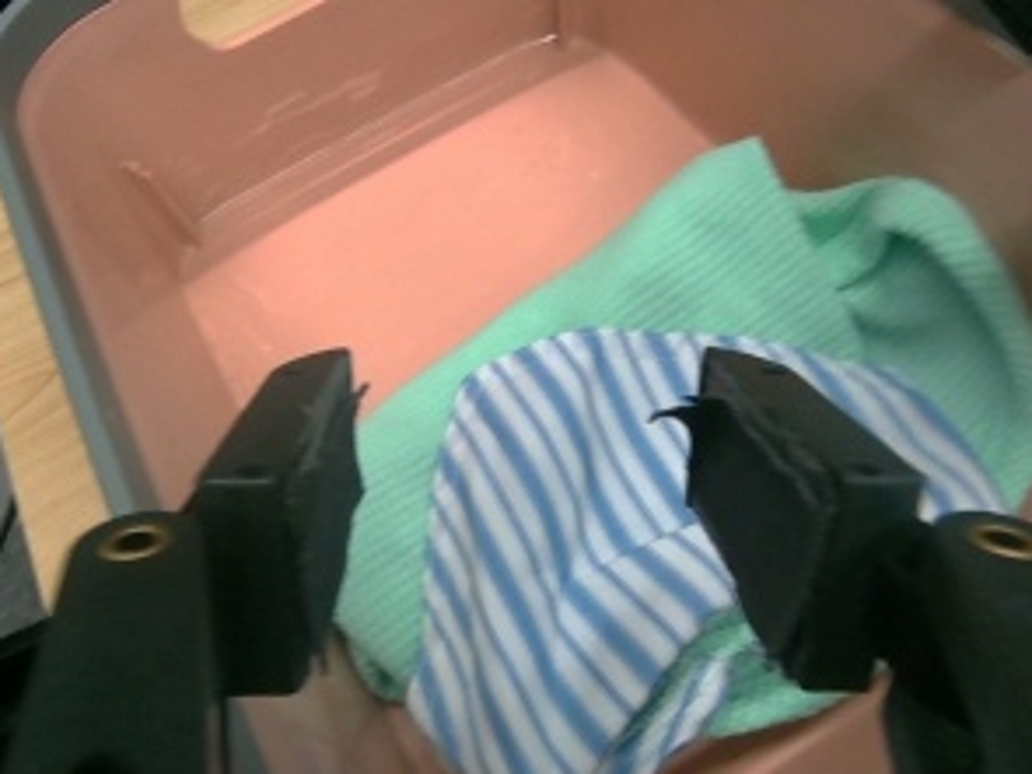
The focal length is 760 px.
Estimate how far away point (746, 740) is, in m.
0.172
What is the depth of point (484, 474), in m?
0.177
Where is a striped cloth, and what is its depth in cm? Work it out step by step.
Pixel: (589, 541)
Edge pixels: (557, 337), (773, 722)
Apparent span = √((773 - 557)² + (722 - 337)²) = 441 px
Physical span ≈ 10.0 cm
Distance = focal length · physical span / apparent span = 760 · 10.0 / 441 = 17.2 cm
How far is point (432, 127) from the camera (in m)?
0.268
